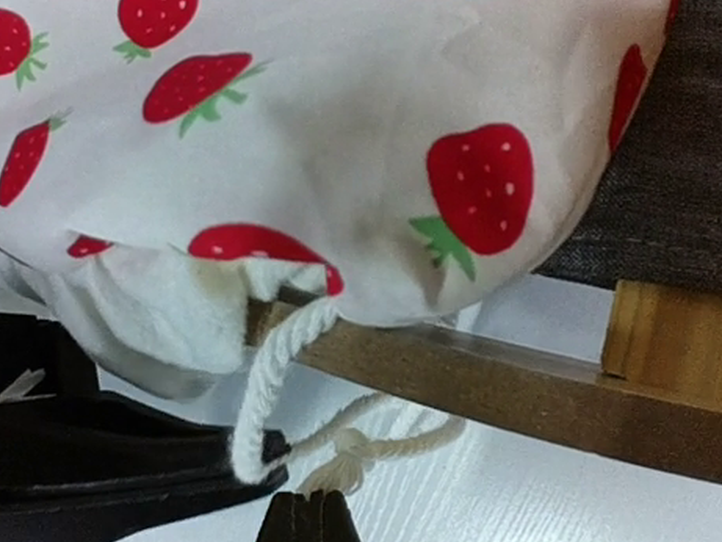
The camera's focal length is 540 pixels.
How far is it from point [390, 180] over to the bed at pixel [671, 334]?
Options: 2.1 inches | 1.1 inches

2.1 inches

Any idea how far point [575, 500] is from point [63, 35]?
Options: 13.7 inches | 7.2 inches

7.2 inches

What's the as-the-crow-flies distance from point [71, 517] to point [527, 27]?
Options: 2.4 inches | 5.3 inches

5.3 inches

